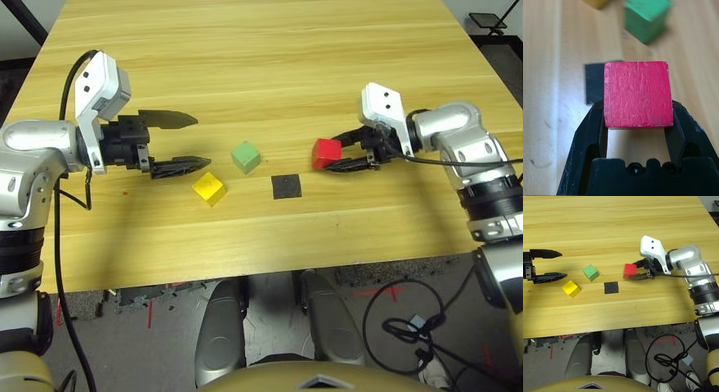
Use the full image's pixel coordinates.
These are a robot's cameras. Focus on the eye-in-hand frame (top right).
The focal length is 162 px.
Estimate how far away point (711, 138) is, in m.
0.160
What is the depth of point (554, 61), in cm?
19.7
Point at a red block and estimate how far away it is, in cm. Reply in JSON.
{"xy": [637, 92], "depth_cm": 9.6}
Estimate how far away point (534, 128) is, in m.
0.169
